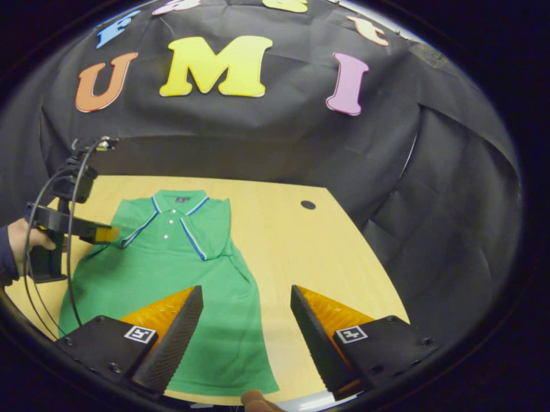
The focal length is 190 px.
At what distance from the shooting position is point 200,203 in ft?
1.711

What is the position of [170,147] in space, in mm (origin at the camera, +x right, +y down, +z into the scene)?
(-366, -244, 553)

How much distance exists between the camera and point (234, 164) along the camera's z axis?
65.5 cm

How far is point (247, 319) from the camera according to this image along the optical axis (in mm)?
254

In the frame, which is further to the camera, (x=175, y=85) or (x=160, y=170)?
(x=160, y=170)

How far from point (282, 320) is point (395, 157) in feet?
2.808

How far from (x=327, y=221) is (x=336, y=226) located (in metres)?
0.033

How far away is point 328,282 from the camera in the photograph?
35.8 centimetres

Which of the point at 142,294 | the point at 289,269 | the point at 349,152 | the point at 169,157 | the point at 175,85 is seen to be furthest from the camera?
the point at 349,152

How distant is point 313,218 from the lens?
57.5 cm

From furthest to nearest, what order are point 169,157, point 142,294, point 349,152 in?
1. point 349,152
2. point 169,157
3. point 142,294

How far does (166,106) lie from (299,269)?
69.4 cm

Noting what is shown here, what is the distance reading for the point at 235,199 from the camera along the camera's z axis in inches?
23.13

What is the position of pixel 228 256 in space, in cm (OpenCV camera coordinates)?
(-9.5, 12.2, 36.5)

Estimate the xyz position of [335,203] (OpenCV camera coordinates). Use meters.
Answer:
(0.240, -0.010, 0.700)

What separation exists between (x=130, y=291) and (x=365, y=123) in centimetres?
92.8

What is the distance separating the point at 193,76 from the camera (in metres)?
0.422

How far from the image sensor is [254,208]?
1.847ft

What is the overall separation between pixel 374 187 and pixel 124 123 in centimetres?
110.7

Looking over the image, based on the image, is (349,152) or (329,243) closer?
(329,243)

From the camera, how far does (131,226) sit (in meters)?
0.359

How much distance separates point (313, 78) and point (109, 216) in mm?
838

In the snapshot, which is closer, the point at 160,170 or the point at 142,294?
the point at 142,294
